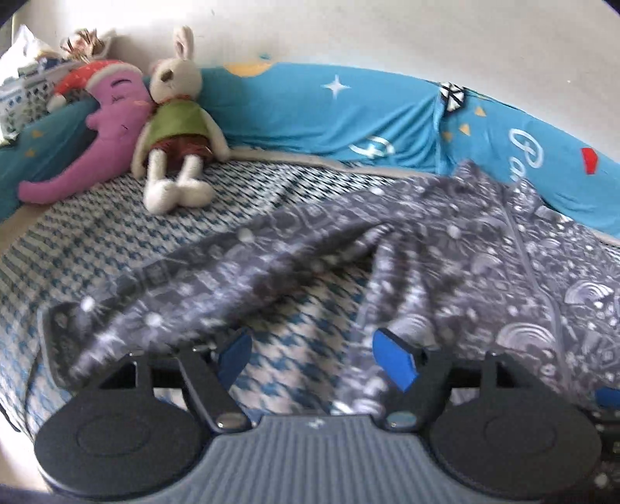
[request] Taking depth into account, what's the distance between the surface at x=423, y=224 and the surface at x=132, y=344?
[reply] 299 mm.
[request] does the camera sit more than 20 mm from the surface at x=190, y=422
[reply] Yes.
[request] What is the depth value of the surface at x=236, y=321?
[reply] 221 mm.
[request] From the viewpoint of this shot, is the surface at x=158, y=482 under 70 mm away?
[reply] Yes.
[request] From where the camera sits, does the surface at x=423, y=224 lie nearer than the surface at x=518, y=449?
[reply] No.
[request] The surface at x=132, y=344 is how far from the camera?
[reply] 183 mm.
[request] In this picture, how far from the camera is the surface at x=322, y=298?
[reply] 242 mm.
